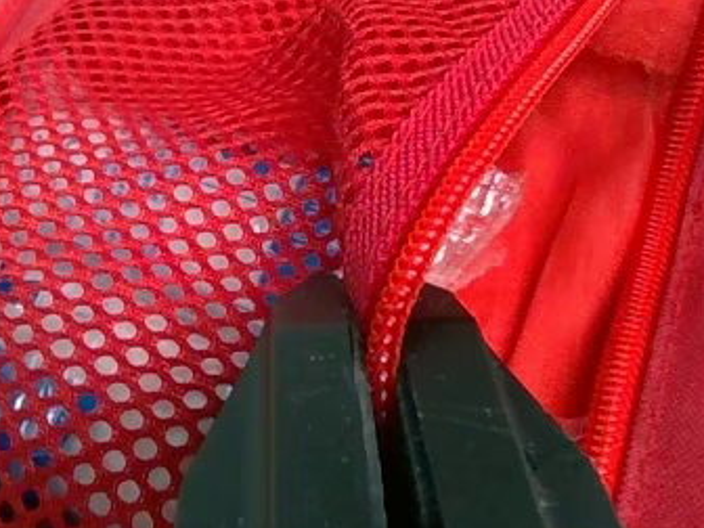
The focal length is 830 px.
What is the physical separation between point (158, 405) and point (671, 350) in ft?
0.25

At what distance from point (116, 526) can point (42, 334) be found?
2.5 centimetres

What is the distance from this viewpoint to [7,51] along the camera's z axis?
14.0cm

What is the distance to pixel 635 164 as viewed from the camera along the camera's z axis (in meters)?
0.14

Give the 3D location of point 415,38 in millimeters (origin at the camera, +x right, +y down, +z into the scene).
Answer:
(9, -31, 113)

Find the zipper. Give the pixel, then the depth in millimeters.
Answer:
(547, 30), 100 millimeters

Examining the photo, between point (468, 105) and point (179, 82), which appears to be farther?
point (179, 82)

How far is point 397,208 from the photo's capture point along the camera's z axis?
0.259 ft

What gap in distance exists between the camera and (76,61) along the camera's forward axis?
0.431 ft

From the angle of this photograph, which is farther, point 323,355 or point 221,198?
point 221,198

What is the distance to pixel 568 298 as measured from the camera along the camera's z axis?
0.405 ft

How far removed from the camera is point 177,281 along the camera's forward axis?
0.10 meters

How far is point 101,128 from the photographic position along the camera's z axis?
0.399 feet

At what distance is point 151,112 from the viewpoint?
0.12 m

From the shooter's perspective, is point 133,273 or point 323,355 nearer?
point 323,355

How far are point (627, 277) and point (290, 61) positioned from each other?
0.06 metres

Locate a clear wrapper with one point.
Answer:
(482,216)

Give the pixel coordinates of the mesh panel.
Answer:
[89,198]

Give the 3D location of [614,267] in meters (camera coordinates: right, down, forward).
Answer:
(0.040, 0.000, 0.130)
